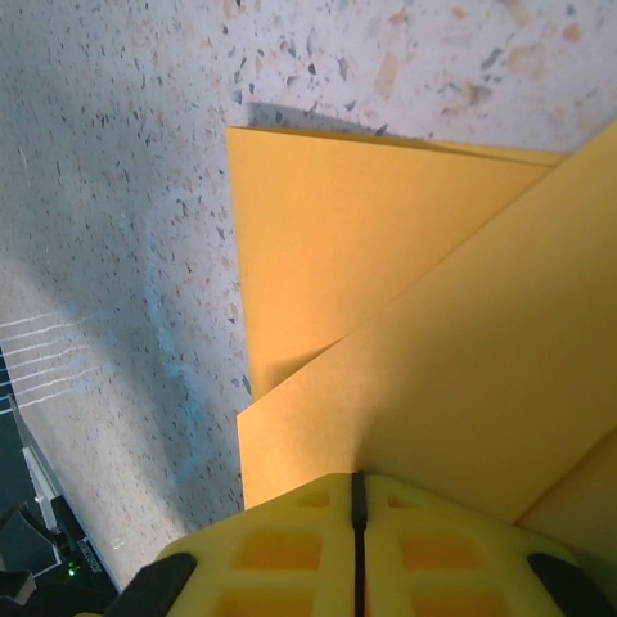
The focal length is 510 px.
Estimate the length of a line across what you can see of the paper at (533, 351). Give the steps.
Real size ≈ 2.7 cm
Edge pixels: (455, 250), (601, 438)
Apparent size = sqrt((601 - 455)^2 + (438 - 250)^2) = 238 px
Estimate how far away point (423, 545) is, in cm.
6.9
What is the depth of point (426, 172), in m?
0.063
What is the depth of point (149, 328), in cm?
16.3
